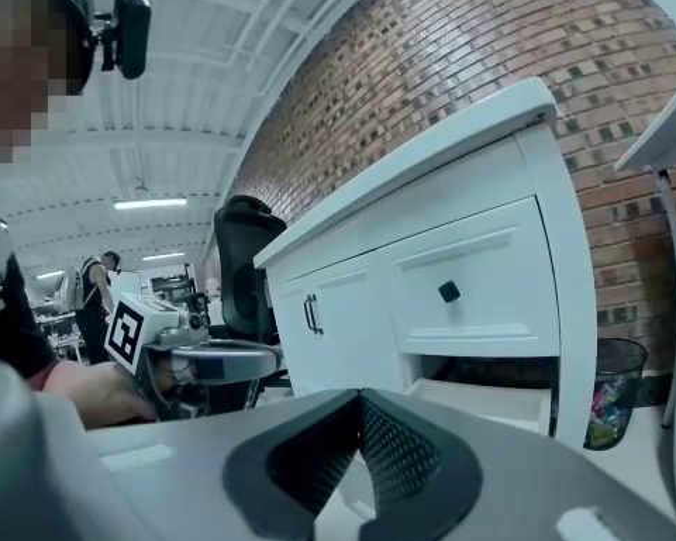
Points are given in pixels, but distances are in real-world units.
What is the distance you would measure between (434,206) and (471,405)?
374mm

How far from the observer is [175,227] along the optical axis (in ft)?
12.633

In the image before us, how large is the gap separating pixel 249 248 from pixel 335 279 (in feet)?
2.261

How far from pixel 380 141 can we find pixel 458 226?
809mm

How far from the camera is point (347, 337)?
541 millimetres

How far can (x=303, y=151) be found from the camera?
4.563 feet

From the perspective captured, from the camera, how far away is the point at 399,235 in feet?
1.247

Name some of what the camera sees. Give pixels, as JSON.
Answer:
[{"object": "small bin", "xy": [607, 414]}]

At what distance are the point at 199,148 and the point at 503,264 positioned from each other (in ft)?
11.500

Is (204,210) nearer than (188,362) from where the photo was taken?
No

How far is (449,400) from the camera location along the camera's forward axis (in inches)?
13.61

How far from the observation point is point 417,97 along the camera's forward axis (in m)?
0.719

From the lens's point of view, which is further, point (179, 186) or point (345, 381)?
point (179, 186)

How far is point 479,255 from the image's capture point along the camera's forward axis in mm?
267

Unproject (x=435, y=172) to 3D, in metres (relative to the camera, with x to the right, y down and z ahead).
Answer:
(0.152, -0.159, 0.303)

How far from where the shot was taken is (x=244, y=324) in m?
0.985

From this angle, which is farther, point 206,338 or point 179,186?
point 179,186

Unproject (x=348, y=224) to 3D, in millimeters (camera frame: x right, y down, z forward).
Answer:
(23, -105, 483)
